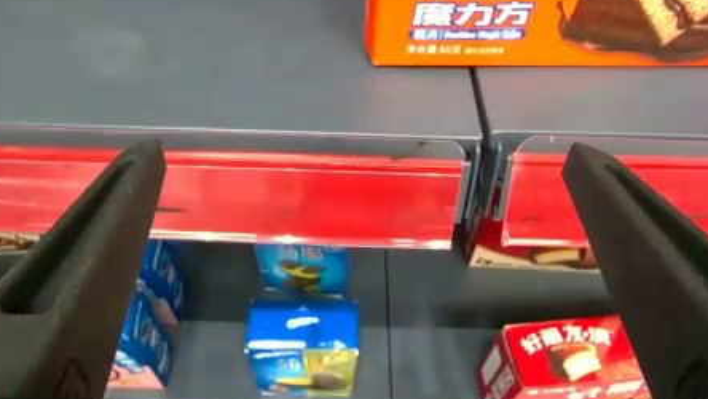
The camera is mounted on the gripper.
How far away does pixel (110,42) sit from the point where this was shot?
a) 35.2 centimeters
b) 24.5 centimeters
b) 24.5 centimeters
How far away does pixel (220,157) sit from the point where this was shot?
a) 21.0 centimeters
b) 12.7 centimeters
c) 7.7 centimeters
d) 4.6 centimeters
a) 21.0 centimeters
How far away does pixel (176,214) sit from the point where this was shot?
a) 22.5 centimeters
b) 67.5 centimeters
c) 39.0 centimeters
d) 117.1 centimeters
a) 22.5 centimeters
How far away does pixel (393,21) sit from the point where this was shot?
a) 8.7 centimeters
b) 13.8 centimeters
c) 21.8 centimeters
c) 21.8 centimeters
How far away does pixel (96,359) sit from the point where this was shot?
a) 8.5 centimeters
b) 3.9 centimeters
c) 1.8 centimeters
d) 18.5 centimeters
a) 8.5 centimeters
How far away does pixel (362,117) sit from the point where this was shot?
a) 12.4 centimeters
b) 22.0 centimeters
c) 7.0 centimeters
b) 22.0 centimeters
